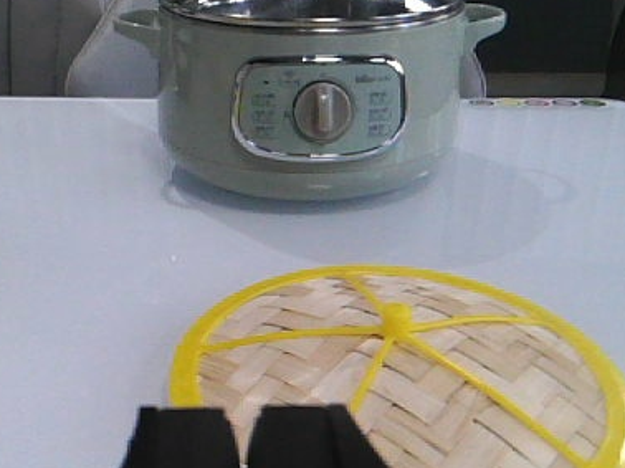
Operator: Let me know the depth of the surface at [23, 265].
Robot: 20.8 inches.
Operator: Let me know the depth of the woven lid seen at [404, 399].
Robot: 14.2 inches.
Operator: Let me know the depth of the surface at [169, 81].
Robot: 24.2 inches.
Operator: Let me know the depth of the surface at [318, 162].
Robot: 22.8 inches.
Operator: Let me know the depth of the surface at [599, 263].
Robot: 22.2 inches.
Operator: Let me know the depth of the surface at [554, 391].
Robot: 15.2 inches.
